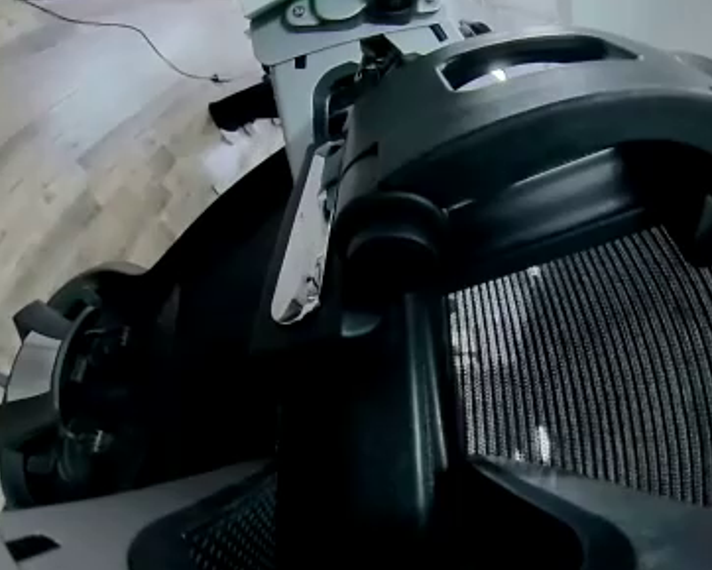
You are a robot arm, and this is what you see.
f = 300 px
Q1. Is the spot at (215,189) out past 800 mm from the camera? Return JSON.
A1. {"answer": true}

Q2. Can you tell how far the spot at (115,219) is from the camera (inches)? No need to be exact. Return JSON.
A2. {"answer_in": 44}

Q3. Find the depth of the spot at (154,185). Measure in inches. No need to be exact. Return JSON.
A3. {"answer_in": 52}

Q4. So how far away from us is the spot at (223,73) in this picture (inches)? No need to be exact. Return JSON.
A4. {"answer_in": 76}

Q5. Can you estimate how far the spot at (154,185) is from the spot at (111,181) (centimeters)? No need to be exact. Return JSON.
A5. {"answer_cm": 24}

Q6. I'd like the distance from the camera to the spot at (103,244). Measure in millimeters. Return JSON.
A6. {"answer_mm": 1048}

